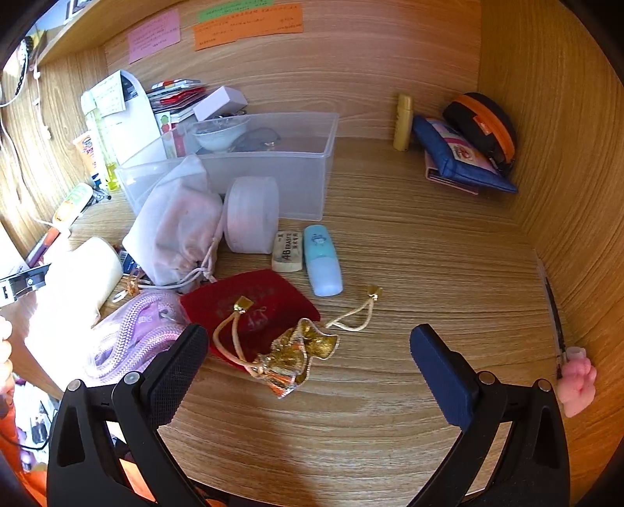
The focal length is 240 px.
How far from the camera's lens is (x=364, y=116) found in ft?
1.224

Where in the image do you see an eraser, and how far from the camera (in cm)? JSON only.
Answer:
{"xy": [288, 250], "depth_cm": 19.7}

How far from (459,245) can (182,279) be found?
0.818 feet

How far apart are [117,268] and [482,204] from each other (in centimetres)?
43.1

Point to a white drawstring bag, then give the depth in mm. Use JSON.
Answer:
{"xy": [176, 230], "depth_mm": 155}

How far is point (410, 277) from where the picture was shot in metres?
0.183

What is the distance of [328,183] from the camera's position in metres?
0.285

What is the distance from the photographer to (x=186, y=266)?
0.520ft

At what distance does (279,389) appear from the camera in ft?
0.388

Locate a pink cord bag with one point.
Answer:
[137,332]

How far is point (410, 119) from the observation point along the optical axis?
1.027 ft

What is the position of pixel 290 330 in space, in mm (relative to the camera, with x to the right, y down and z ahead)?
(-10, 42, 139)

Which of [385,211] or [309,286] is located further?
[385,211]

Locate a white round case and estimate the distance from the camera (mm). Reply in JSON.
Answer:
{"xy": [252, 218], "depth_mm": 165}

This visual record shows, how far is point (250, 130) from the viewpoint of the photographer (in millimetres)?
316

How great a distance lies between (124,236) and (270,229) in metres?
0.209

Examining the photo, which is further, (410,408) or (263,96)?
(263,96)

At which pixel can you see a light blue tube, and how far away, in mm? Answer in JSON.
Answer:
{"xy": [322, 259], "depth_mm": 182}

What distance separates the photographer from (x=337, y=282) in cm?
17.0

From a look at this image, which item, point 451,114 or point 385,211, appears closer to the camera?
point 385,211

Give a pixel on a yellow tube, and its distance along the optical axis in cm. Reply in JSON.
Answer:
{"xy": [403, 121], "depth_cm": 32.2}

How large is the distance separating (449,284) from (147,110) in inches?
18.28

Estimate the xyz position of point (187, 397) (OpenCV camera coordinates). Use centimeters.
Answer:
(-7.8, 8.8, 12.2)
